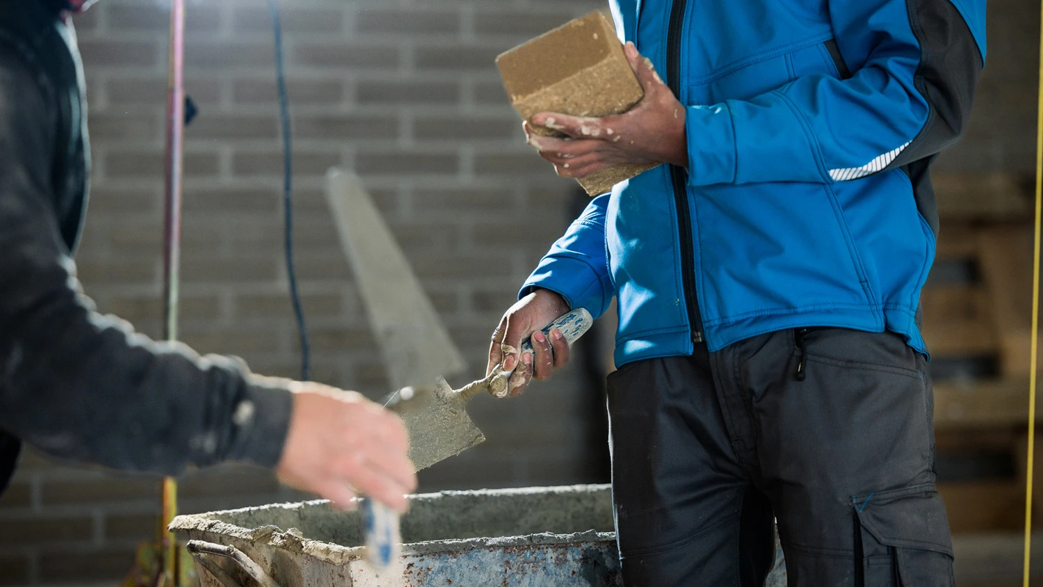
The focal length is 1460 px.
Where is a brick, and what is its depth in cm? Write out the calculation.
Position in the image: (573, 81)
Opposite edges: (542, 35), (636, 173)
Size in the image = √((636 − 542)² + (173 − 35)²) = 167 px
True size ≈ 17.0 cm
Depth = focal length × true size ÷ size in the image = 1460 × 17.0 ÷ 167 = 148.6 cm
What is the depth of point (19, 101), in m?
1.212
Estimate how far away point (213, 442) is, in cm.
118.8
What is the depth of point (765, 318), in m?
1.492
